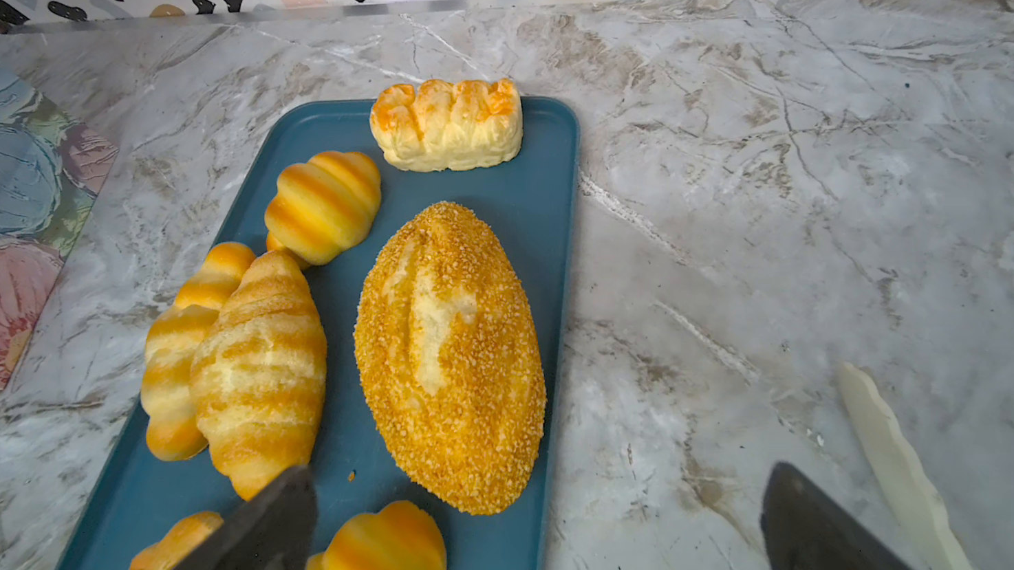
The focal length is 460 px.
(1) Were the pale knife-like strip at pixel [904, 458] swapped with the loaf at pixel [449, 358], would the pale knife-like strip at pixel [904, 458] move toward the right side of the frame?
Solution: no
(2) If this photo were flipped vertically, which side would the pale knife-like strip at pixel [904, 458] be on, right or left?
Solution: right
